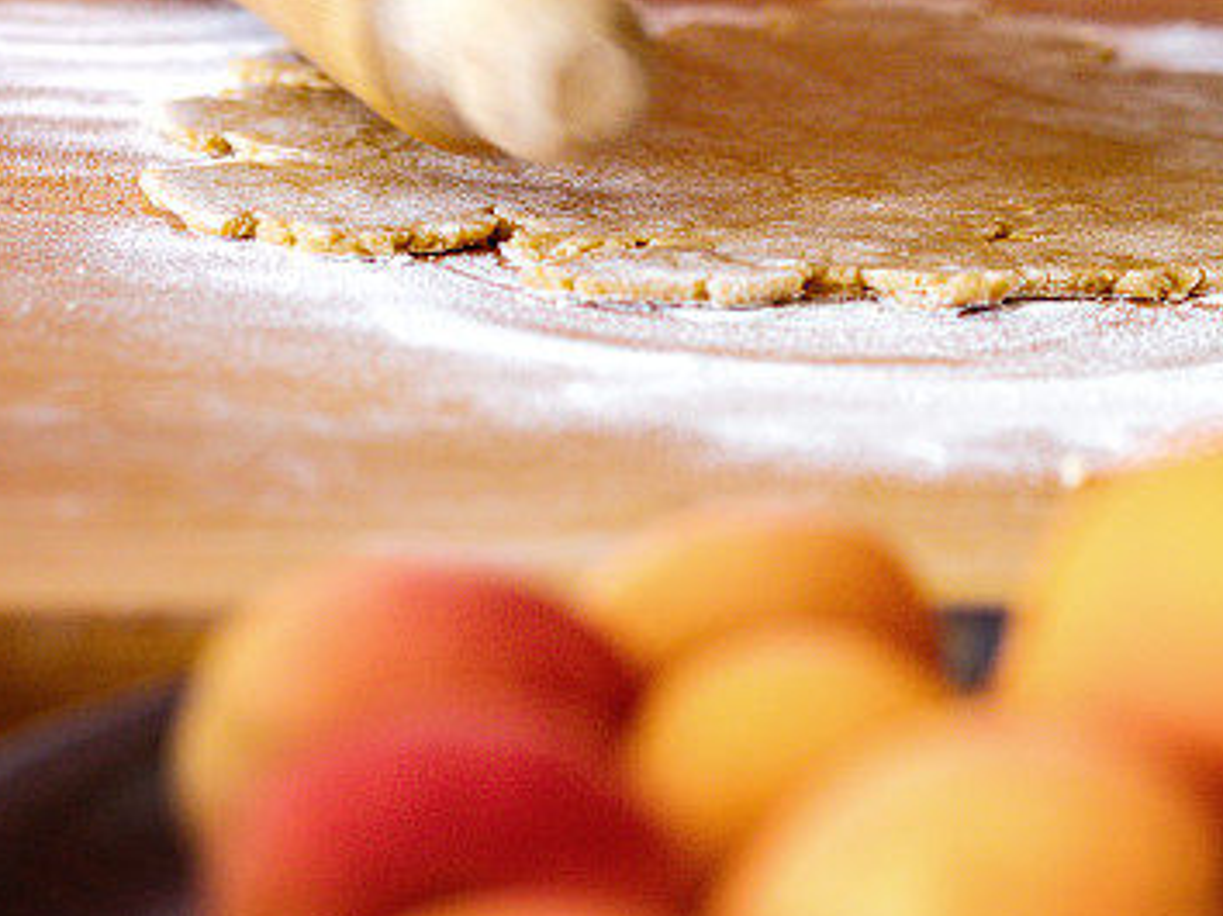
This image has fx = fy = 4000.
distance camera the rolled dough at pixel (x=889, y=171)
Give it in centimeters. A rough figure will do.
93
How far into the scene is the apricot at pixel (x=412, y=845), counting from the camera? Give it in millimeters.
499
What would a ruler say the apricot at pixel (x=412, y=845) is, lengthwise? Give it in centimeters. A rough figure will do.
5
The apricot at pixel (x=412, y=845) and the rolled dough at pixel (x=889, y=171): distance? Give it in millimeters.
442
